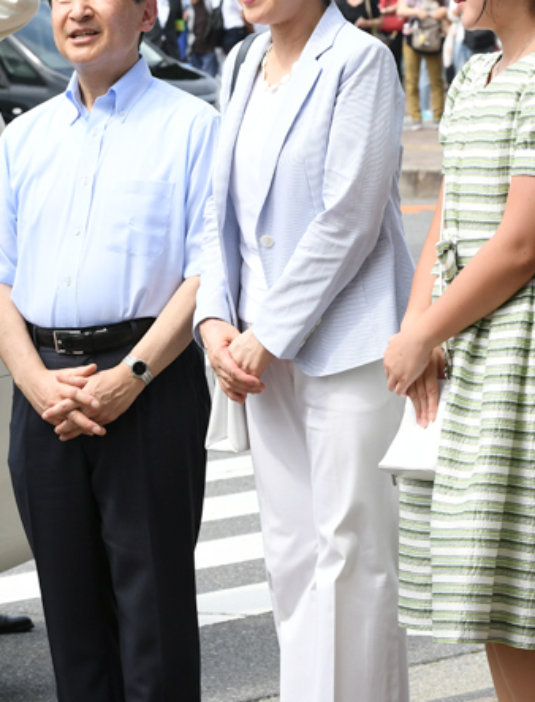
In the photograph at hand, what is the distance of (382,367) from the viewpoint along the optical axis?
439 cm

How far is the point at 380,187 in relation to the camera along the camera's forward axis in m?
4.34

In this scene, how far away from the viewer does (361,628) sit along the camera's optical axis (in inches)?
172

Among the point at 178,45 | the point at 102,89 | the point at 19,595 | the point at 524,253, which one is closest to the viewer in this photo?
the point at 524,253

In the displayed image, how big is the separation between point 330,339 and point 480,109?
1.96 ft

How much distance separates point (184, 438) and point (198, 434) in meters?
0.06

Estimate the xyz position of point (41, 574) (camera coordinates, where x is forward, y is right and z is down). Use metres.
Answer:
(4.65, -0.52, 0.51)

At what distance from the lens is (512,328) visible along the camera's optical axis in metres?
4.04

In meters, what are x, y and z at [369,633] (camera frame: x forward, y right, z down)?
(4.37, 0.22, 0.61)

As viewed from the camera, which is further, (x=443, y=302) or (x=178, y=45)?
(x=178, y=45)

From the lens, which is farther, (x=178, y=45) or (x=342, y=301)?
(x=178, y=45)

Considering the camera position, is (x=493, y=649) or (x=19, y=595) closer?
(x=493, y=649)

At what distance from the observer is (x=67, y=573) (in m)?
4.60

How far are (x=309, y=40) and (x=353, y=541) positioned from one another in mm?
1091

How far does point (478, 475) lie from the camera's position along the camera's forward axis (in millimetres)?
4011

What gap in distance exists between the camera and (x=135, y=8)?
466 cm

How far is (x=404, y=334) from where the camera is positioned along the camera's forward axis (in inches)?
162

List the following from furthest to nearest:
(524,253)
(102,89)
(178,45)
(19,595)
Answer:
1. (178,45)
2. (19,595)
3. (102,89)
4. (524,253)

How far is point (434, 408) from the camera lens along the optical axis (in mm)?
4175

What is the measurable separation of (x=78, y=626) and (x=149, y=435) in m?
0.47

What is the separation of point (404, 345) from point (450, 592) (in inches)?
19.7

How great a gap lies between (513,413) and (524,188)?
1.43 feet

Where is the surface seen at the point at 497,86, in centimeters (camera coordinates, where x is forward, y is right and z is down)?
(409, 46, -53)
